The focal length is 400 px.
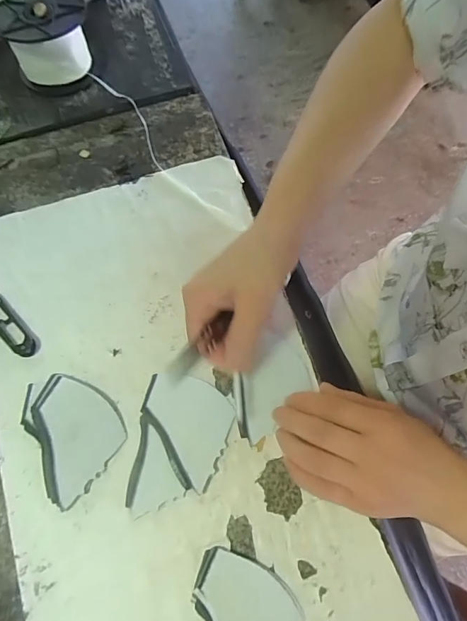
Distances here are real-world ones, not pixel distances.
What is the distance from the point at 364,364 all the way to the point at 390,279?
0.363 feet

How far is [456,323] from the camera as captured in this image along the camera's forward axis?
26.6cm

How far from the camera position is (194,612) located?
0.268 m

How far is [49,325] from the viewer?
35.7cm

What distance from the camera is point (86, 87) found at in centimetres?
47.8

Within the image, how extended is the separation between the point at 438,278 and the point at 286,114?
140.4 centimetres

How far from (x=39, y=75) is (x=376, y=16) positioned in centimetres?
36.2

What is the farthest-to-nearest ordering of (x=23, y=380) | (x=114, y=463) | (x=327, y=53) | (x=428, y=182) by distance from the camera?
1. (x=327, y=53)
2. (x=428, y=182)
3. (x=23, y=380)
4. (x=114, y=463)

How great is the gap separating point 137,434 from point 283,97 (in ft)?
4.942

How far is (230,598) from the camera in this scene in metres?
0.266

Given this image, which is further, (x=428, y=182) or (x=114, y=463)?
(x=428, y=182)

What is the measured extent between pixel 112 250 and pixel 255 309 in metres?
0.176

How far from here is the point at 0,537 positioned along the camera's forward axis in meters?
0.293

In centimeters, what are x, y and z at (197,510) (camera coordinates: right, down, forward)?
(-2.6, 14.9, 29.2)

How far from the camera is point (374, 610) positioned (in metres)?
0.263

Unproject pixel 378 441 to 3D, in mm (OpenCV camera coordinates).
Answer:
(98, 88, 263)

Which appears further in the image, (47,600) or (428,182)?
(428,182)

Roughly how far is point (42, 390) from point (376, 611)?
29.8cm

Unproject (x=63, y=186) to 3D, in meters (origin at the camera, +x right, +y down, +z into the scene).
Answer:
(-0.170, -0.123, 0.417)

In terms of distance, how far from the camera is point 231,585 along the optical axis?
10.59 inches

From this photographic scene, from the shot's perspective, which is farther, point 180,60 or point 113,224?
point 180,60

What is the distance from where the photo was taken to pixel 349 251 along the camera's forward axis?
1232mm

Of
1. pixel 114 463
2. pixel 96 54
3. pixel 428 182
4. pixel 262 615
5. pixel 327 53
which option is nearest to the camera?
pixel 262 615
